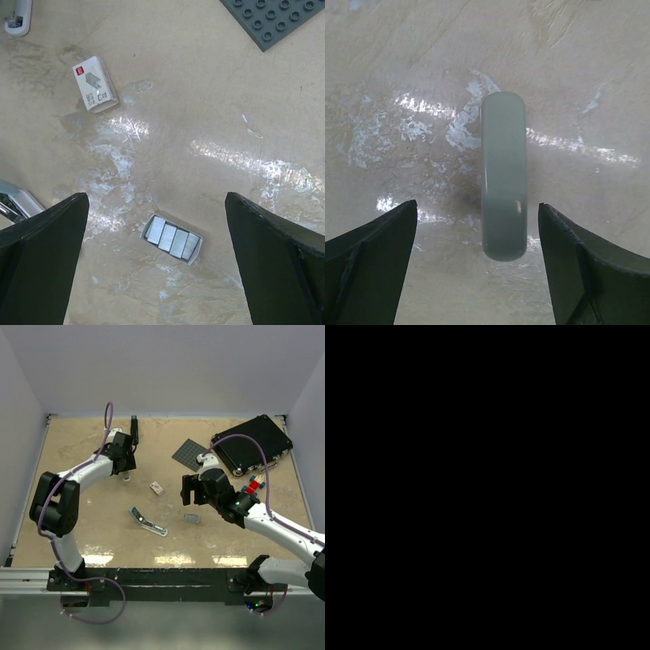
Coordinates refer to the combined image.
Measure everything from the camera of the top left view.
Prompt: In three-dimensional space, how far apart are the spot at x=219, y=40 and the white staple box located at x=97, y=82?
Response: 13.8 cm

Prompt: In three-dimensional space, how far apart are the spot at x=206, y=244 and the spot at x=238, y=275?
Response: 4.3 cm

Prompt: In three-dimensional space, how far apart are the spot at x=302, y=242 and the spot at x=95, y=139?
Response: 25.4 cm

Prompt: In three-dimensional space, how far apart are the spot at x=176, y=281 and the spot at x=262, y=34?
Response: 26.6 cm

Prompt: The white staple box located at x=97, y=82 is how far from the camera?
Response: 28.6 cm

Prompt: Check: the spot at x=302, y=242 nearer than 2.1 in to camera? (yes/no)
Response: no

